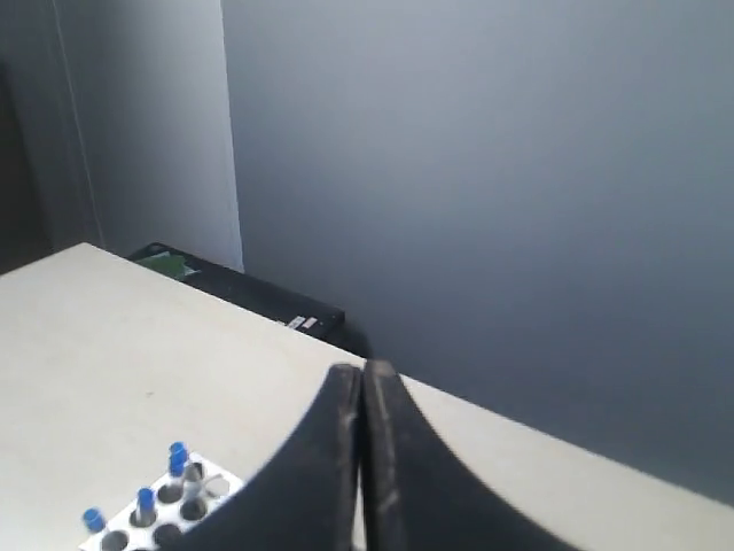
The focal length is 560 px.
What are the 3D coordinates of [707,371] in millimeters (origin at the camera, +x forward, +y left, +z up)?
(797, -477, -167)

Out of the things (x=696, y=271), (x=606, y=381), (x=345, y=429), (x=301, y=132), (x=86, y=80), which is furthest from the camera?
(x=86, y=80)

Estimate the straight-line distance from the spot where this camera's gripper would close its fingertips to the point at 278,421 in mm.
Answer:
572

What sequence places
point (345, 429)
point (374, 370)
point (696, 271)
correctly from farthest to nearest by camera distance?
1. point (696, 271)
2. point (374, 370)
3. point (345, 429)

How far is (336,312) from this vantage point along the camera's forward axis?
121.1 centimetres

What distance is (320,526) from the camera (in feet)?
0.206

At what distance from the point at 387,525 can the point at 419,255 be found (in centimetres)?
95.8

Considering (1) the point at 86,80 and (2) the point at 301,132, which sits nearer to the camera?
(2) the point at 301,132

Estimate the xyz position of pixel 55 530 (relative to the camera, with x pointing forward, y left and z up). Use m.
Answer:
(0.529, 0.288, -0.259)

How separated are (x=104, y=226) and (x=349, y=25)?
1.124m

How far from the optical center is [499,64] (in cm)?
80.9

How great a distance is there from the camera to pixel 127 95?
1383mm

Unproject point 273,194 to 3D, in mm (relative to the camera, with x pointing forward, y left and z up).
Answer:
(1186, 193, 120)

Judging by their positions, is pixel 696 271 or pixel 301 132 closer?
pixel 696 271

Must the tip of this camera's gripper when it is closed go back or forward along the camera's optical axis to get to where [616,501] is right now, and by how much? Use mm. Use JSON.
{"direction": "forward", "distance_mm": 450}

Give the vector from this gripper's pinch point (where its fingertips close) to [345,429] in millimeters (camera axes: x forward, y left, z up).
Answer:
(-32, 3, 4)

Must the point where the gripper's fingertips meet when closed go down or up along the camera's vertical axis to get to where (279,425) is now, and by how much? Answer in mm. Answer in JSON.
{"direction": "down", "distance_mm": 168}

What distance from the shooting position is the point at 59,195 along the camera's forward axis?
1.786 meters

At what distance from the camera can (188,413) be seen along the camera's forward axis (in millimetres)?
668

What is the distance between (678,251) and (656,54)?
258 mm

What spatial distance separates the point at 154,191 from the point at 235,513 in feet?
4.956

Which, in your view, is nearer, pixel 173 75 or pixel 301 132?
pixel 301 132

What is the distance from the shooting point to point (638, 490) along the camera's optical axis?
1.911ft

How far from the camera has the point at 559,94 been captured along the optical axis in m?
0.779

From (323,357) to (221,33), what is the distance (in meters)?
0.700

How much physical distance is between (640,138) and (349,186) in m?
0.500

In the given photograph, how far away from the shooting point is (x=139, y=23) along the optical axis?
1.252m
